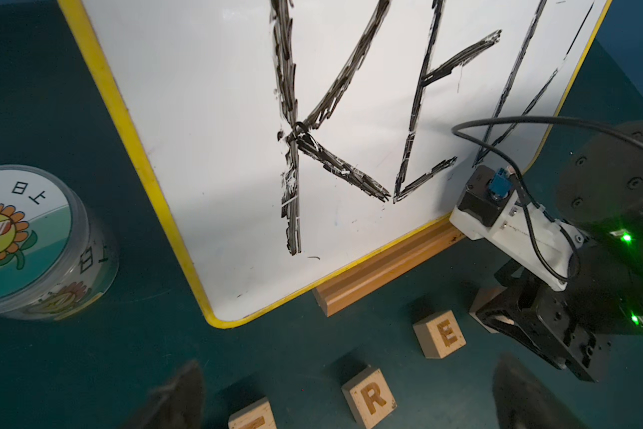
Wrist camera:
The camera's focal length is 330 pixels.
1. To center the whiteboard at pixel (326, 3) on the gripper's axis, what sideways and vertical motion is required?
The move is 0.3 inches to the left and 3.3 inches up.
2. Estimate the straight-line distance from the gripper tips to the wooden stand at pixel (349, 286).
I estimate 6.6 inches.
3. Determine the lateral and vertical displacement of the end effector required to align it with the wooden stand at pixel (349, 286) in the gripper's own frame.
In the gripper's frame, pointing the fingers straight at the wooden stand at pixel (349, 286) calls for a shift of 0.1 inches to the right and 4.0 inches down.
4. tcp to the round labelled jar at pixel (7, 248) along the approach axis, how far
Still 3.6 inches.
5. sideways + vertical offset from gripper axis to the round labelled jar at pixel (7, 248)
In gripper coordinates, pointing the fingers straight at the round labelled jar at pixel (7, 248) calls for a shift of 7.7 inches to the left and 1.4 inches down.
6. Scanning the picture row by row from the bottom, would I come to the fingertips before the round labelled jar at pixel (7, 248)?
Yes.
